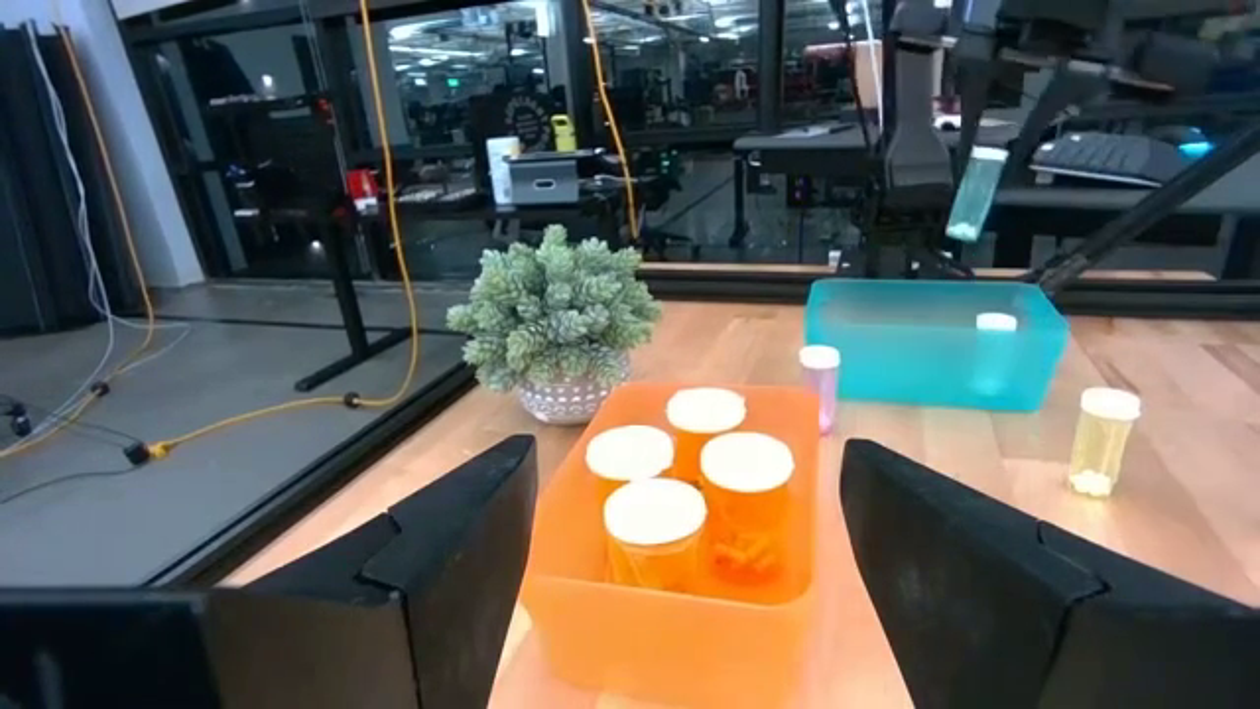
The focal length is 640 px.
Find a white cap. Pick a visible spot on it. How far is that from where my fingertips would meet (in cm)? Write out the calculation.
Where the fingertips would meet: at (694, 472), depth ≈ 11.0 cm
White cap: at (654, 509), depth ≈ 28.6 cm
Ahead = object depth - fingertip depth = 28.6 - 11.0 = 17.6 cm
Right of the fingertips ≈ -0.2 cm
Down from the fingertips ≈ 4.7 cm
Straight-line distance = √(ahead² + right² + down²) = √(17.6² + (-0.2)² + 4.7²) = 18.2 cm
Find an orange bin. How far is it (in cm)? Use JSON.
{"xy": [701, 648], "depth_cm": 24.8}
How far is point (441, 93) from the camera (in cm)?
346.1
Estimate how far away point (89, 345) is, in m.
3.594
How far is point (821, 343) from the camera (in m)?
0.508
